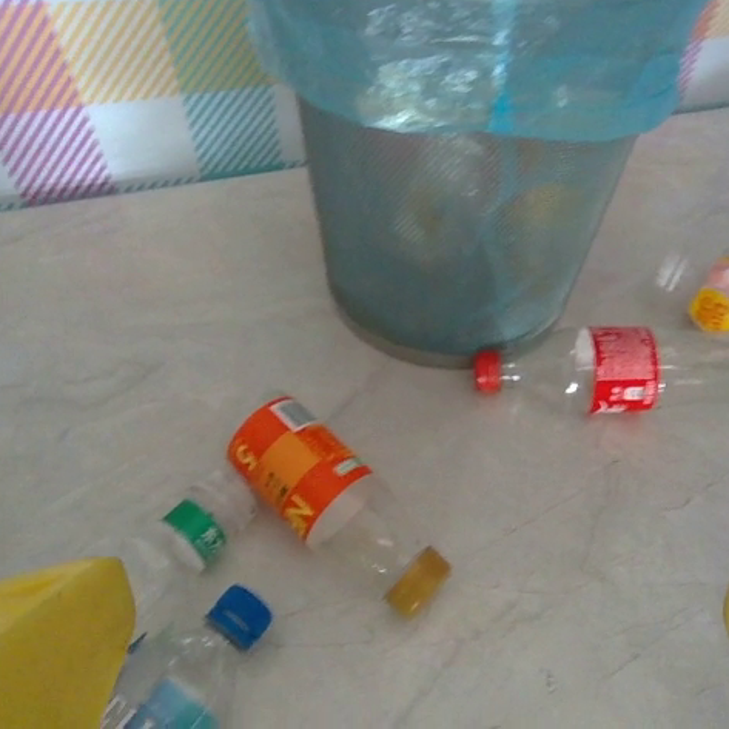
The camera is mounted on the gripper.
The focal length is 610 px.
### To place a cup beside the red cap at (486, 359) on the side away from the orange-label bottle at (295, 463), should it go right or left of the red cap at (486, 359) in the image?
Right

### If the robot clears objects from left to right in the image, which does it pick first, the orange-label bottle at (295, 463) or the red cap at (486, 359)?
The orange-label bottle

